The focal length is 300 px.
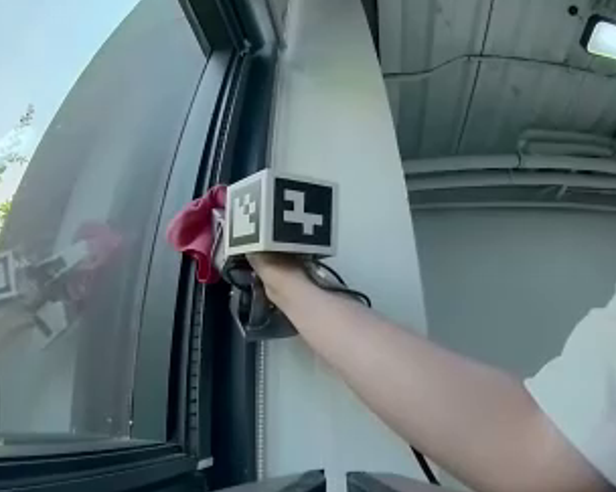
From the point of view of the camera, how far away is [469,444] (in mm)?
157

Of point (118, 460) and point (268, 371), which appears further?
point (268, 371)

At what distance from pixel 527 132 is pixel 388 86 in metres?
1.119

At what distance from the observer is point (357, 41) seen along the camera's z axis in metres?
0.693

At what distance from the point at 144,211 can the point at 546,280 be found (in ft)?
7.963

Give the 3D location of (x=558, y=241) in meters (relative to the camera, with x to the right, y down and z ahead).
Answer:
(1.913, -0.126, 1.954)

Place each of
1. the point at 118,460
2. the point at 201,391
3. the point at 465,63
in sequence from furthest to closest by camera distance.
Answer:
1. the point at 465,63
2. the point at 201,391
3. the point at 118,460

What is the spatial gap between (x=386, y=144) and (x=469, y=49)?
157.0 centimetres

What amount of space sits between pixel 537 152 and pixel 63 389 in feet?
8.112

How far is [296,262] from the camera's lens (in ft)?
0.870

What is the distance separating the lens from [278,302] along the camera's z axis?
27.5 centimetres

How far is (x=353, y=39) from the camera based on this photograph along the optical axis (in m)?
0.701

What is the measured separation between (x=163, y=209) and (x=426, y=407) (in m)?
0.416

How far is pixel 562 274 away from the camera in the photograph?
1.836 metres

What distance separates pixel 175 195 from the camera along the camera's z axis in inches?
17.07

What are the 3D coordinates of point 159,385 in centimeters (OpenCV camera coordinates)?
(-17.3, 15.1, 30.3)

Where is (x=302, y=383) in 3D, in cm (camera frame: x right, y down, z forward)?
(-0.8, 16.8, 34.7)

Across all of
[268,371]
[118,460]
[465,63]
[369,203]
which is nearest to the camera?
[118,460]

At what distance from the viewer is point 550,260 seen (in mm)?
1906

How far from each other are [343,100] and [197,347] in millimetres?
512

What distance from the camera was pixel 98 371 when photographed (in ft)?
1.112

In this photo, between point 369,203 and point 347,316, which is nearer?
point 347,316

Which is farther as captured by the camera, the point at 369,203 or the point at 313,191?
the point at 369,203
